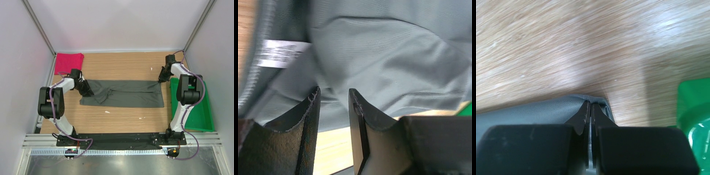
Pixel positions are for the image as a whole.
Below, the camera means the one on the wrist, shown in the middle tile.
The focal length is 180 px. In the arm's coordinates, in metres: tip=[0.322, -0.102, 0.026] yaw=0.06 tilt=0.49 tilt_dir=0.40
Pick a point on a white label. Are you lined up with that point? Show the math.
White label: at (281, 52)
Going straight down, the gripper lands at: (329, 82)
Error right in the picture ≈ -0.034 m
Error up in the picture ≈ 0.041 m
Picture right, in the arm's axes = (cos(yaw), sin(yaw)) = (cos(0.06), sin(0.06)) = (0.998, 0.060)
Picture up, in the arm's axes = (-sin(yaw), cos(yaw)) = (-0.060, 0.998)
Move = error right × picture right + error up × picture up = -0.034 × (0.998, 0.060) + 0.041 × (-0.060, 0.998) = (-0.036, 0.039) m
Goal = tip + move = (0.322, -0.102) + (-0.036, 0.039) = (0.286, -0.063) m
Length of the move = √((-0.036)² + 0.039²) = 0.053 m
Lined up (within 0.02 m)? 0.053 ≥ 0.02, so no
